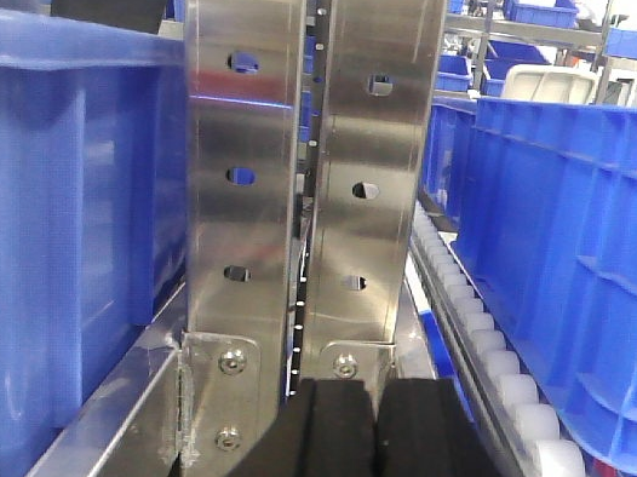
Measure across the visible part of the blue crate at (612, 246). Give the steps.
Physical size ≈ 16.7 cm
Edge pixels: (602, 459), (620, 108)
Size in the image = √((620 - 602)² + (459 - 108)²) = 351 px
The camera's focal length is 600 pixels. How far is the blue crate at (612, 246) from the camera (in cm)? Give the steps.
Distance = focal length × physical size / size in the image = 600 × 16.7 / 351 = 28.5 cm
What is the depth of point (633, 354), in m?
0.27
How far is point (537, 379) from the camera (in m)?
0.36
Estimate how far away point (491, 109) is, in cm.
54.7
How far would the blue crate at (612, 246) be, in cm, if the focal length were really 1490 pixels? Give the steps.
Distance = focal length × physical size / size in the image = 1490 × 16.7 / 351 = 70.9 cm
